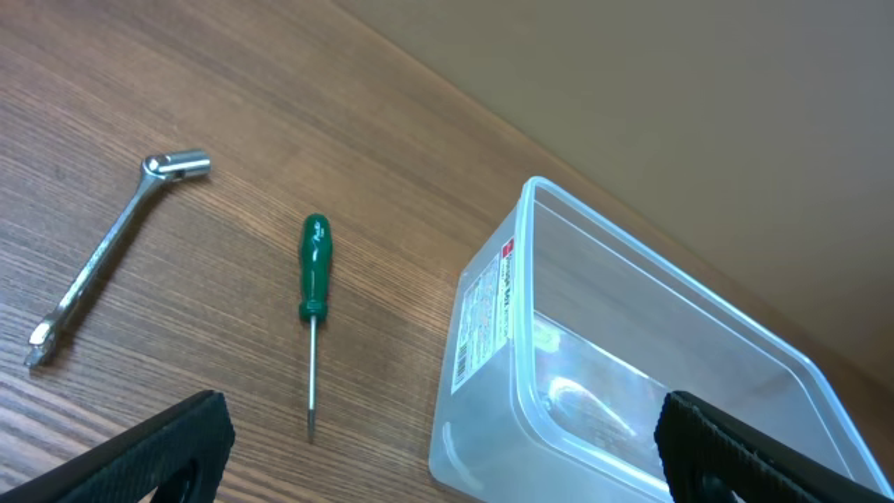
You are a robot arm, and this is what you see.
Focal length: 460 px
Input: Pushing the metal socket wrench located at (x=106, y=250) over toward the green-handled screwdriver located at (x=313, y=303): right or left, camera view?
Output: Right
Input: If this image were rotated 180 degrees, which side of the gripper would the metal socket wrench located at (x=106, y=250) be on, left or right?
Output: Right
